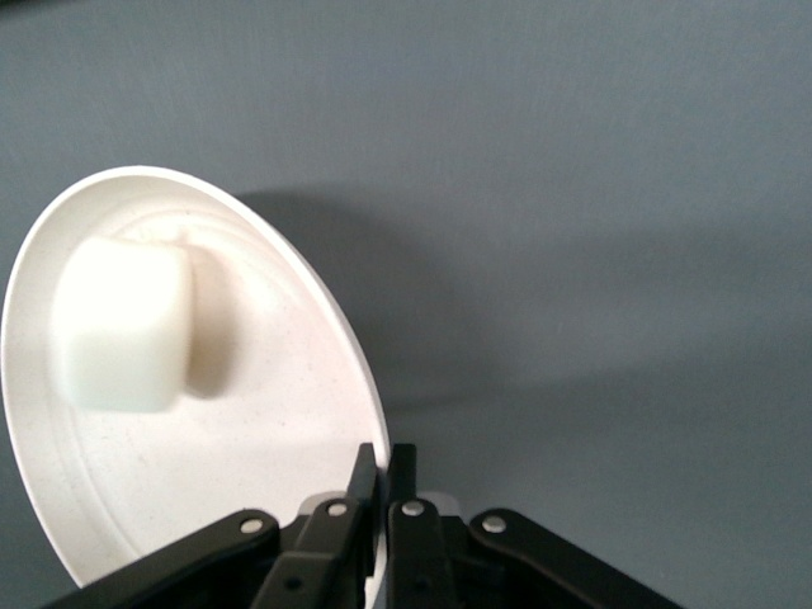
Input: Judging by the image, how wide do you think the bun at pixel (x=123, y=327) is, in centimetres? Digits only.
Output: 5.8
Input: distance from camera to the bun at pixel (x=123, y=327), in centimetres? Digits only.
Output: 19.4
